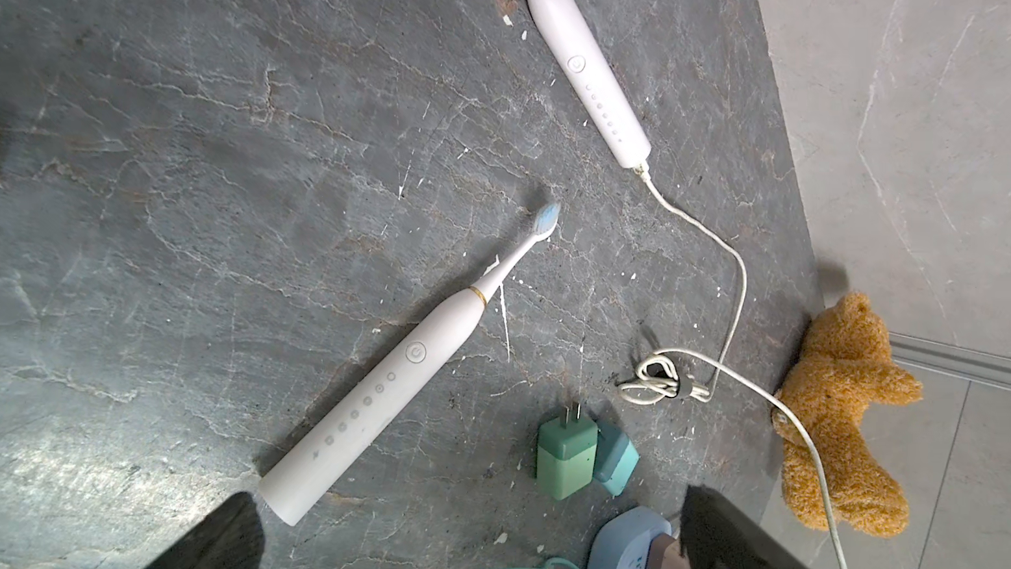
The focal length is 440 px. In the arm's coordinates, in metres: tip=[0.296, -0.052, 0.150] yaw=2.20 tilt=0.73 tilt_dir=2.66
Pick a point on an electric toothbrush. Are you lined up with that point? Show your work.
Electric toothbrush: pixel (330, 447)
Where the gripper would land if lowered vertically: (287, 351)
Gap right in the image ≈ 0.011 m
Gap up in the image ≈ -0.040 m
Image right, in the arm's axes = (cos(yaw), sin(yaw)) = (cos(2.20), sin(2.20)) = (-0.589, 0.808)
Image up, in the arm's axes = (-sin(yaw), cos(yaw)) = (-0.808, -0.589)
Move = gap right · image right + gap up · image up = 0.011 · (-0.589, 0.808) + (-0.040) · (-0.808, -0.589) = (0.026, 0.032) m
New position = tip + move = (0.296, -0.052) + (0.026, 0.032) = (0.322, -0.020) m
Distance to move = √(0.026² + 0.032²) = 0.041 m
Lined up (within 0.02 m)? 0.041 ≥ 0.02, so no
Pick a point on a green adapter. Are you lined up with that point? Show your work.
Green adapter: pixel (569, 436)
Where the gripper would land if lowered vertically: (287, 351)
Gap right in the image ≈ 0.177 m
Gap up in the image ≈ -0.092 m
Image right, in the arm's axes = (cos(yaw), sin(yaw)) = (cos(2.20), sin(2.20)) = (-0.589, 0.808)
Image up, in the arm's axes = (-sin(yaw), cos(yaw)) = (-0.808, -0.589)
Move = gap right · image right + gap up · image up = 0.177 · (-0.589, 0.808) + (-0.092) · (-0.808, -0.589) = (-0.030, 0.197) m
New position = tip + move = (0.296, -0.052) + (-0.030, 0.197) = (0.266, 0.145) m
Distance to move = √((-0.030)² + 0.197²) = 0.199 m
Lined up (within 0.02 m)? 0.199 ≥ 0.02, so no
